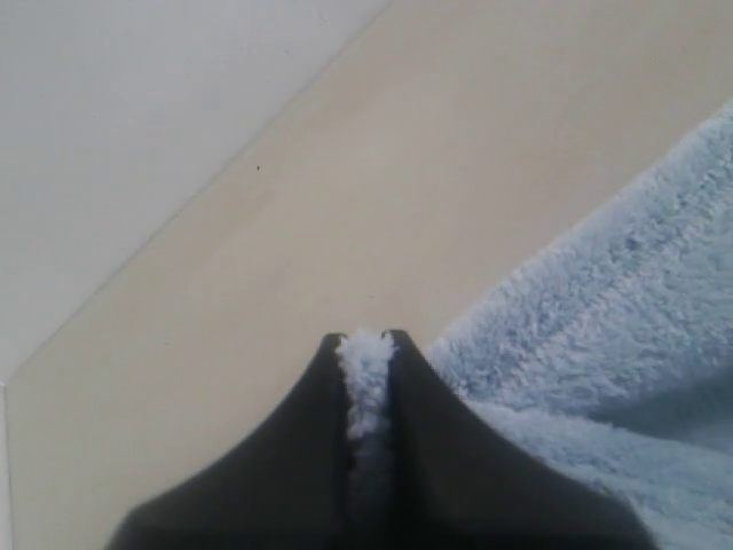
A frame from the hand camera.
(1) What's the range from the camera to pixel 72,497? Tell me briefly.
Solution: Close to 56.9 centimeters.
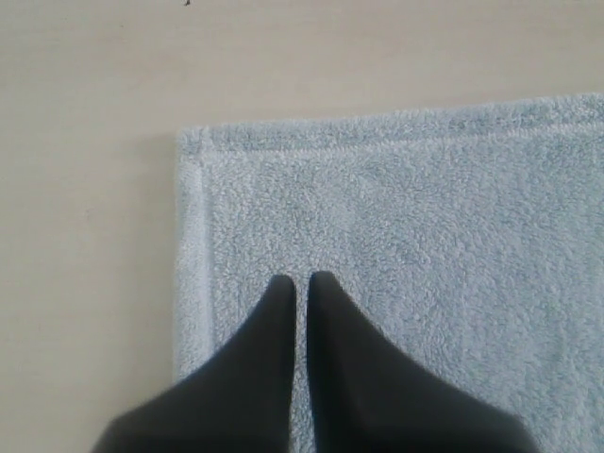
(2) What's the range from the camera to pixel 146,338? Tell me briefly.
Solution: Close to 23.5 centimeters.
